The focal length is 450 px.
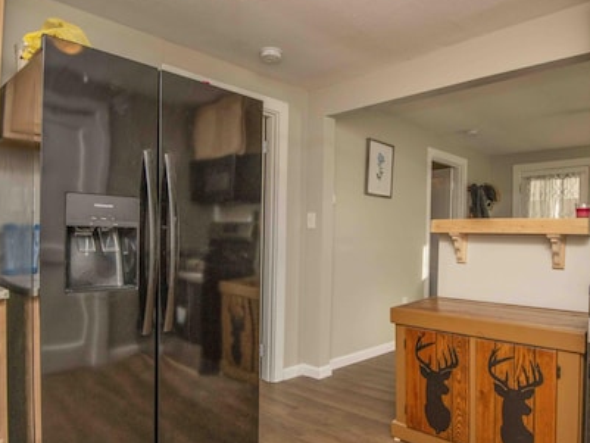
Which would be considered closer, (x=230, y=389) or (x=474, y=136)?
(x=230, y=389)

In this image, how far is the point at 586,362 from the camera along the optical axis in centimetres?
174

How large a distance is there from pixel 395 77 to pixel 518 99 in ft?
4.79

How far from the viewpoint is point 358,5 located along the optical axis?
7.76 feet

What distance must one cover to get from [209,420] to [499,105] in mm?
3584

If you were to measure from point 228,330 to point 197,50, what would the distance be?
1901mm

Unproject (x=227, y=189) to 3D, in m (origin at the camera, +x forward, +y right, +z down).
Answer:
(2.09, -0.30, -0.14)

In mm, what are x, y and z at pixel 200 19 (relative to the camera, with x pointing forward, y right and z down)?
(2614, -517, -1122)

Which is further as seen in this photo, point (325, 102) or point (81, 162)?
point (325, 102)

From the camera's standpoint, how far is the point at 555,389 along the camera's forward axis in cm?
186

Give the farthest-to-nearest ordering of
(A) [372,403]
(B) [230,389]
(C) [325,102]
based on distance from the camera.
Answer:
(C) [325,102]
(A) [372,403]
(B) [230,389]

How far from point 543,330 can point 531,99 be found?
265cm

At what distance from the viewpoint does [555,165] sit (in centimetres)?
582

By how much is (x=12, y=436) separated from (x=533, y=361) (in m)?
2.24

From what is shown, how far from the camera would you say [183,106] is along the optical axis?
1954mm

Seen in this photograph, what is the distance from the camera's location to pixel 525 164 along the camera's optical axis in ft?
19.9

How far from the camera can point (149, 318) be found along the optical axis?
1827 millimetres

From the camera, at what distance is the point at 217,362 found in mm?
2043

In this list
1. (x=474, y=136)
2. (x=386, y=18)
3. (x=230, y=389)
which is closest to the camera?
(x=230, y=389)

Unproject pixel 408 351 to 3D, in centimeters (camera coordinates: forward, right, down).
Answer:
(240, 63, 72)

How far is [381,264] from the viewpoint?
4.34 meters

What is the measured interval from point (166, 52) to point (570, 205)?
5.48 meters

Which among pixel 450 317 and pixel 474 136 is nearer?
pixel 450 317
